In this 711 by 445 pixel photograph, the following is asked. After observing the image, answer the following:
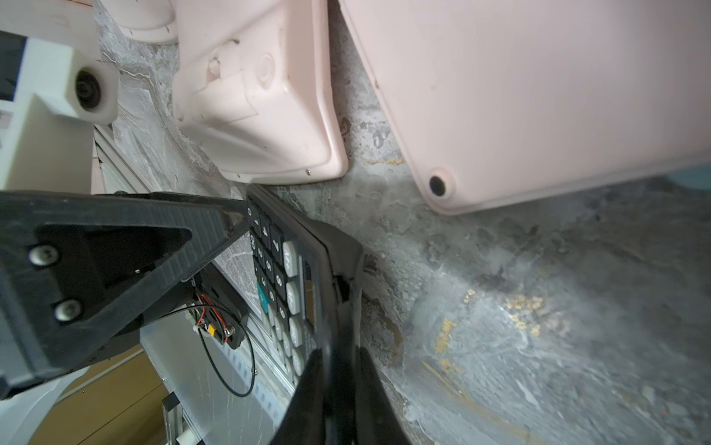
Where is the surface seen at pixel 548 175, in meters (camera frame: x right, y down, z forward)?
(0.051, -0.010, 0.061)

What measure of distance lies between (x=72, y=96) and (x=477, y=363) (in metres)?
0.205

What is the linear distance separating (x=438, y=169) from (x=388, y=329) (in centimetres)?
9.9

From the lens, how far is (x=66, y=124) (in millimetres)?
105

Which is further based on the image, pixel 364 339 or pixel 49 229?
pixel 364 339

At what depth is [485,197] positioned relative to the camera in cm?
7.8

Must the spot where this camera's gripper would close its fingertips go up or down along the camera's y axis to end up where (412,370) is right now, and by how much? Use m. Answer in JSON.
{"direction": "down", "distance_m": 0.032}

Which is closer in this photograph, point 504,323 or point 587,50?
point 587,50

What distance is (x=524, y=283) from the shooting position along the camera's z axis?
0.327 ft

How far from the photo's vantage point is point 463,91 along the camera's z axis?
7.1cm

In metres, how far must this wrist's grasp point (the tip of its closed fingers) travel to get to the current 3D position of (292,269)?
0.041

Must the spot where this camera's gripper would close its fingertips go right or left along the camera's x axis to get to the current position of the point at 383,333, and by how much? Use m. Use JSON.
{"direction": "right", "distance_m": 0.025}

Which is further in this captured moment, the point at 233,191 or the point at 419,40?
the point at 233,191

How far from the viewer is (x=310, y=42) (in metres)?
0.102

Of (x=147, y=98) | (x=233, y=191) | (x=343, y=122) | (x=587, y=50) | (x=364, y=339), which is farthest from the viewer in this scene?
(x=147, y=98)

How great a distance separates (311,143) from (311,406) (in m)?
0.098

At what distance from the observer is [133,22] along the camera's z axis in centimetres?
18.9

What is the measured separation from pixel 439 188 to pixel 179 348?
517mm

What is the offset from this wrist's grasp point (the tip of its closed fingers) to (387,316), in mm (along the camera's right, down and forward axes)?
(27, 2, 51)

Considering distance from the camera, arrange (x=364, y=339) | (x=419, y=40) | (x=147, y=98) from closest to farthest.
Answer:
1. (x=419, y=40)
2. (x=364, y=339)
3. (x=147, y=98)

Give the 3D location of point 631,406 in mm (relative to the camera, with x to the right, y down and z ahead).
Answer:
(106, 64, 91)

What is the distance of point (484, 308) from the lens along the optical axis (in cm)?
11.2

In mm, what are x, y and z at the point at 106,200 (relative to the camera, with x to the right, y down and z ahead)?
(-89, -6, 94)

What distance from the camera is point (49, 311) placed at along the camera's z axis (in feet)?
0.279

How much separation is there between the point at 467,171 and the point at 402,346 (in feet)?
0.349

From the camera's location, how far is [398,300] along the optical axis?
138mm
